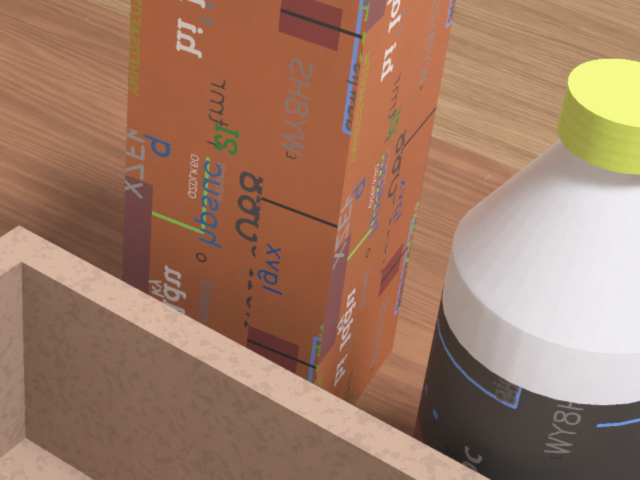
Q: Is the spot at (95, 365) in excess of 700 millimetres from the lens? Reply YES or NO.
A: NO
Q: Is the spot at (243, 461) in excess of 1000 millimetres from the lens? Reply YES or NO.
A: NO
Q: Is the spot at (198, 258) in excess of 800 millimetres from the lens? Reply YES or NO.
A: NO
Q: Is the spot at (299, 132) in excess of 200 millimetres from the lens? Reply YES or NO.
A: YES
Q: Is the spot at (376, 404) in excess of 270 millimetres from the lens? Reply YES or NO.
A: YES
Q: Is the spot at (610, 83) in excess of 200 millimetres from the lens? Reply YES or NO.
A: YES
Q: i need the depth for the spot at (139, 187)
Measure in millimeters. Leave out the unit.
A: 432
